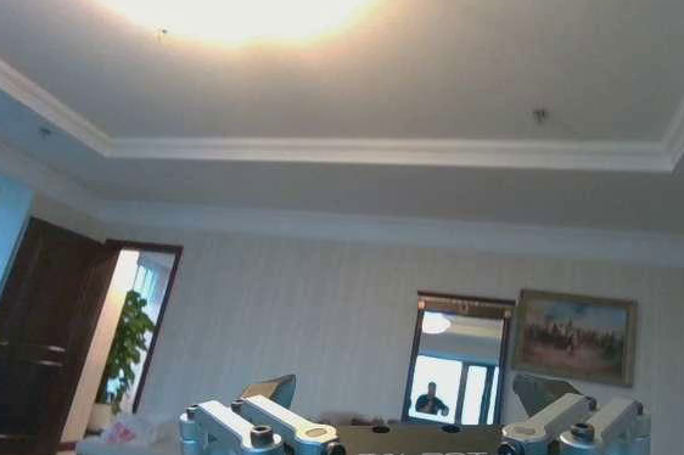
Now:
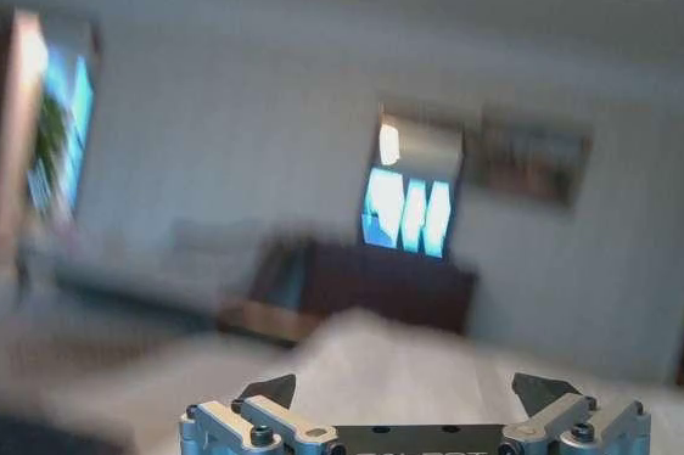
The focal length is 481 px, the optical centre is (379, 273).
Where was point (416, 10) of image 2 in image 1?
[443, 210]
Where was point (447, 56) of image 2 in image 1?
[479, 244]
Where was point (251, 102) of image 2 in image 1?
[301, 298]
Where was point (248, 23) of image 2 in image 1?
[301, 232]
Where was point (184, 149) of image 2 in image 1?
[240, 344]
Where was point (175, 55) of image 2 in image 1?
[239, 263]
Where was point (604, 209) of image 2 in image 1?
[667, 381]
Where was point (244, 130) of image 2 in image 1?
[294, 324]
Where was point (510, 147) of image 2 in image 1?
[553, 323]
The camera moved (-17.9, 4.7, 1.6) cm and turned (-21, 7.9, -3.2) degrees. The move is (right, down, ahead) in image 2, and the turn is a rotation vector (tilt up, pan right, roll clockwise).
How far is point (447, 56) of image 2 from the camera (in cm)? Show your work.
Same point in image 1: (479, 244)
Lens distortion: small
Without the rotation = (479, 244) rotated by (21, -7.9, 3.2) degrees = (423, 61)
Disparity in x = 423 - 447 = -24 px
Pixels from centre = 423 - 379 = 44 px
Depth = (focal length * move right - pixels from centre * move ahead) / disparity = (481 * (-17.9) - 44 * 1.6) / (-24) = (-8609.9 - 70.4) / (-24) = -8680.3 / (-24) = 361.7 cm
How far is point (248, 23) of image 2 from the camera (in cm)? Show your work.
Same point in image 1: (301, 232)
Lens distortion: small
Without the rotation = (301, 232) rotated by (21, -7.9, 3.2) degrees = (226, 27)
Disparity in x = 226 - 248 = -22 px
Pixels from centre = 226 - 379 = -153 px
Depth = (focal length * move right - pixels from centre * move ahead) / disparity = (481 * (-17.9) - (-153) * 1.6) / (-22) = (-8609.9 - (-244.8)) / (-22) = -8365.1 / (-22) = 380.2 cm
